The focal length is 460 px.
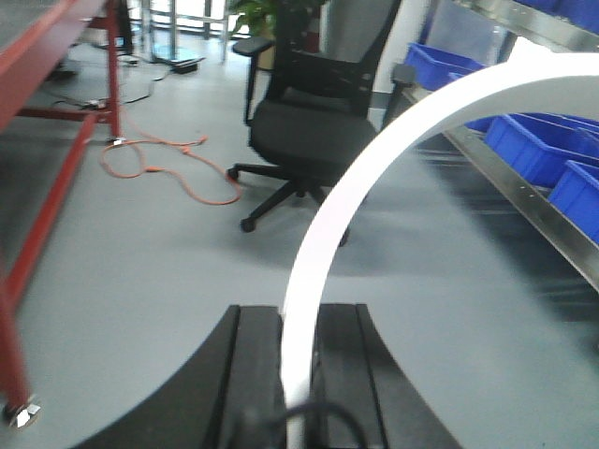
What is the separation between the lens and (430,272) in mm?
1783

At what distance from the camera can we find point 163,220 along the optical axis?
5.944ft

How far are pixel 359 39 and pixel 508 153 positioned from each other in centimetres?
74.7

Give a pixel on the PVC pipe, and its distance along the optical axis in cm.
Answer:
[342, 192], 10.7 cm

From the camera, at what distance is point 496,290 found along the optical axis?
176.7cm

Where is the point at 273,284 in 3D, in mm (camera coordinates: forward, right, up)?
(1609, -51, -281)

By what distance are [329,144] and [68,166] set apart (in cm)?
102.3

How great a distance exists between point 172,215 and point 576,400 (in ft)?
4.930

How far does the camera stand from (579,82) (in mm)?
115

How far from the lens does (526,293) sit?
177.9 cm

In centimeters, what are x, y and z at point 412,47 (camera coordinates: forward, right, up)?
(273.7, 73.0, 92.7)

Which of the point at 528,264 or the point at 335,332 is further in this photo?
the point at 528,264

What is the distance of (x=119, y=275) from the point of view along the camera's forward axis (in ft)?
5.059

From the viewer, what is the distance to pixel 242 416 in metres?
0.076

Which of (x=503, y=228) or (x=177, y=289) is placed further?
(x=503, y=228)

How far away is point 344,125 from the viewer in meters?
1.790

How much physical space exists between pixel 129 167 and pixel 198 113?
70.1cm
